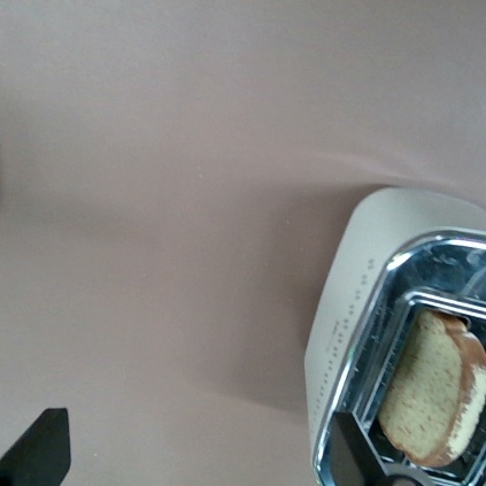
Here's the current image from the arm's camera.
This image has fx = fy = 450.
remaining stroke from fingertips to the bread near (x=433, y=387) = 13.2 centimetres
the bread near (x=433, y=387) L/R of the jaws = Right
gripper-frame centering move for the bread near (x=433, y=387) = 14.8 centimetres right / 4.3 centimetres down
